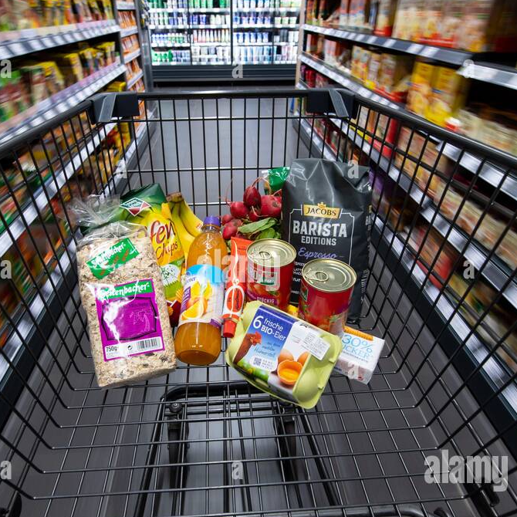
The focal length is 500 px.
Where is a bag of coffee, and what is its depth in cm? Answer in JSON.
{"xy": [329, 218], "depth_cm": 77.4}
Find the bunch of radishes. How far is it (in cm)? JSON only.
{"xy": [252, 214], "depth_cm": 92.1}
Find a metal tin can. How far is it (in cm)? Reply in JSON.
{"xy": [326, 293], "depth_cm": 64.5}
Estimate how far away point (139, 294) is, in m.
0.695
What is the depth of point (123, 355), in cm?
68.4
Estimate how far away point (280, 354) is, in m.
0.626
